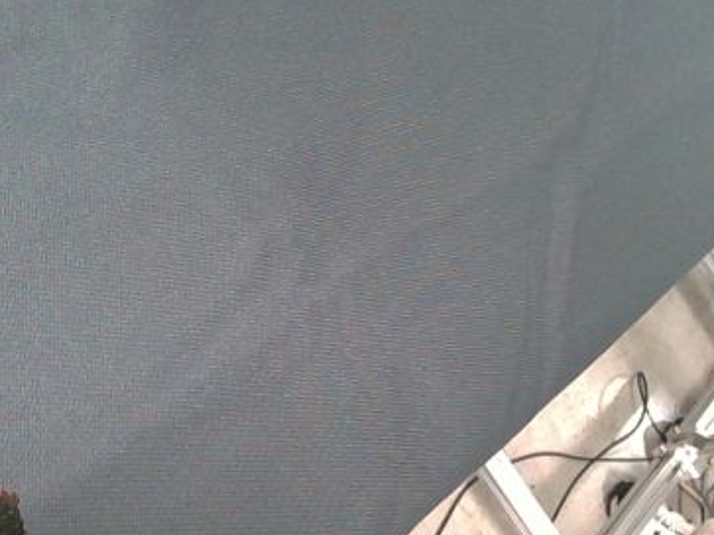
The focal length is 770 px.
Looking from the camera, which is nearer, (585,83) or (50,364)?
(50,364)

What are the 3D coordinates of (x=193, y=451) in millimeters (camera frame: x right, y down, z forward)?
(-38, 43, 174)

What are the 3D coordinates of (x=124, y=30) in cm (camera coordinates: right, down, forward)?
(-5.9, -5.9, 19.7)

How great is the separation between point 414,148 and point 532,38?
0.07 m

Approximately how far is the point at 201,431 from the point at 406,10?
146 millimetres

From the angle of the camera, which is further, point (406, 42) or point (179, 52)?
point (406, 42)

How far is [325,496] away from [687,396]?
4.485 ft

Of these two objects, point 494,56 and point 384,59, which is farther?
point 494,56

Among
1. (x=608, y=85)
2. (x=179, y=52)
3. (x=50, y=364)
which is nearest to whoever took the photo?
(x=50, y=364)

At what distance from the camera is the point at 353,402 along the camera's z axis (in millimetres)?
198

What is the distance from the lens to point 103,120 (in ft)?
0.61

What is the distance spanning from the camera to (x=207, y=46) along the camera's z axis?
207 mm

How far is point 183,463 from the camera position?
0.565 feet

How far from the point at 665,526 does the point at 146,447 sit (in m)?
1.25

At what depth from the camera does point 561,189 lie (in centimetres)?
25.7

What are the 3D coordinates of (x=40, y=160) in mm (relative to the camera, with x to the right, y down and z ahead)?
(-73, -25, 177)

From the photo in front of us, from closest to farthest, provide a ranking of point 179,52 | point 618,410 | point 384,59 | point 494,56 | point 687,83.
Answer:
point 179,52, point 384,59, point 494,56, point 687,83, point 618,410

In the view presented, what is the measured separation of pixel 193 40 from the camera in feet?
0.68

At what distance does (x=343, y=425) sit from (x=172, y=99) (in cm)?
9.4

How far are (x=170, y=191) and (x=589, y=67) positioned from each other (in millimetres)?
165

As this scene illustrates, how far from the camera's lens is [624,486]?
49.94 inches

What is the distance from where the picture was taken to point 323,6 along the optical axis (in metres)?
0.23

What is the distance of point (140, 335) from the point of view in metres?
0.18
